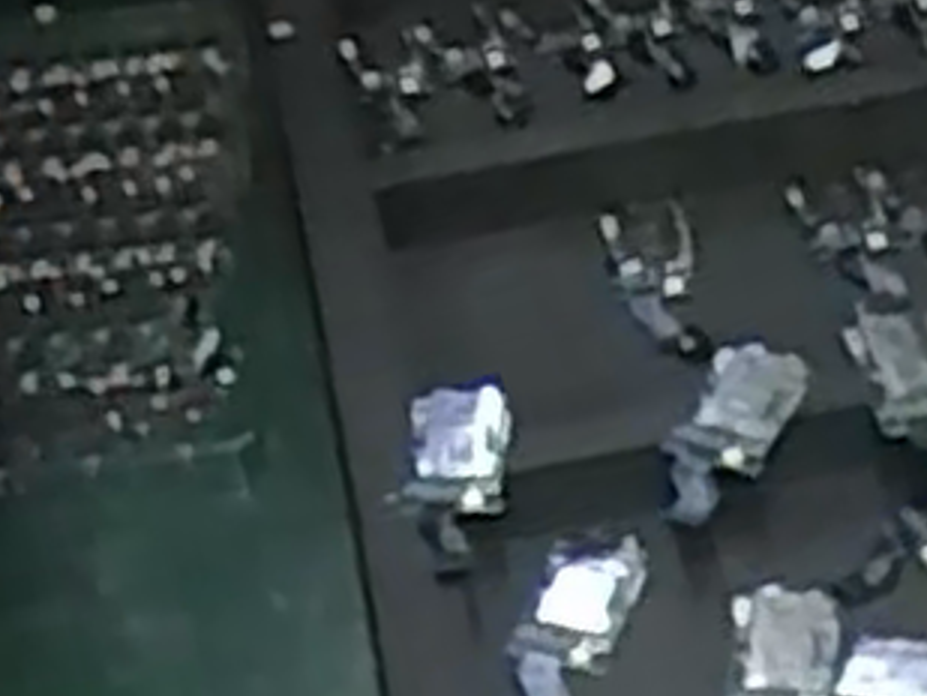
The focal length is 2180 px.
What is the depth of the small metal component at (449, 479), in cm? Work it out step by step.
Opposite edges: (464, 385), (444, 576)
Physical size ≈ 4.3 cm
Size in the image = √((464 − 444)² + (576 − 385)²) = 192 px
Depth = focal length × physical size ÷ size in the image = 2180 × 4.3 ÷ 192 = 48.8 cm
